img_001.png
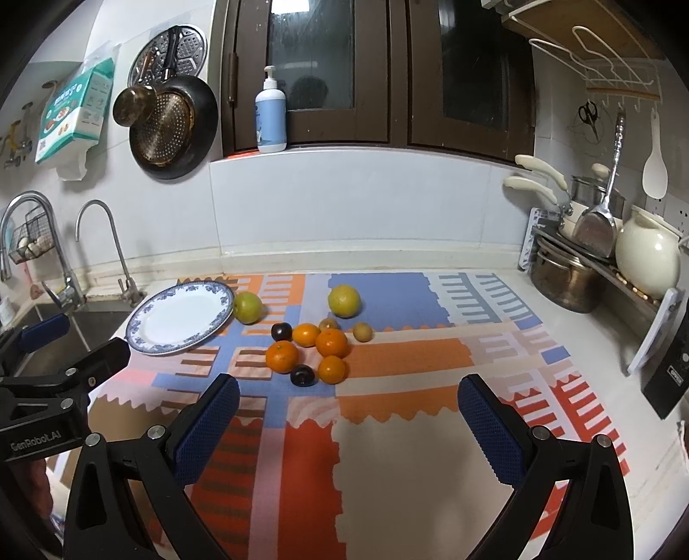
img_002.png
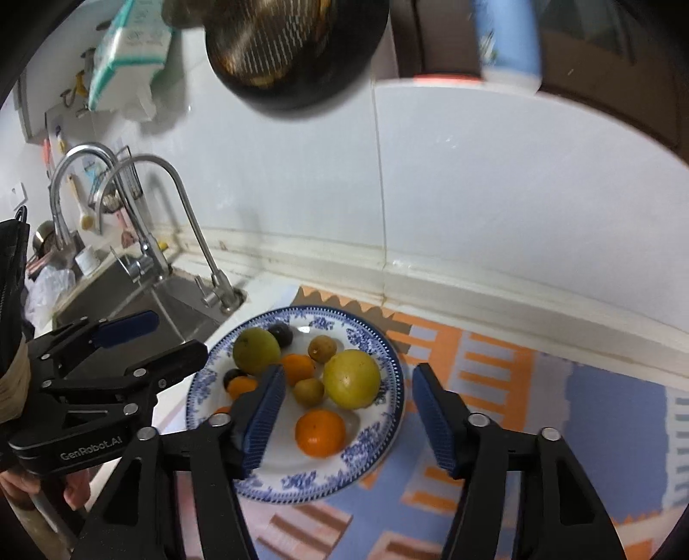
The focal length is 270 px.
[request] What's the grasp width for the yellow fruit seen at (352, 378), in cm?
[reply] about 4.7 cm
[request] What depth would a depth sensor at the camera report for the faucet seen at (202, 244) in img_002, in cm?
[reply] about 31.2 cm
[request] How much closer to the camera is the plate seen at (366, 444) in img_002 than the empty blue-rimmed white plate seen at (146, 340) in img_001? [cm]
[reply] 14.8 cm
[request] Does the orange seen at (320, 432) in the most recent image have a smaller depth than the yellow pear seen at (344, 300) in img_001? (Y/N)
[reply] Y
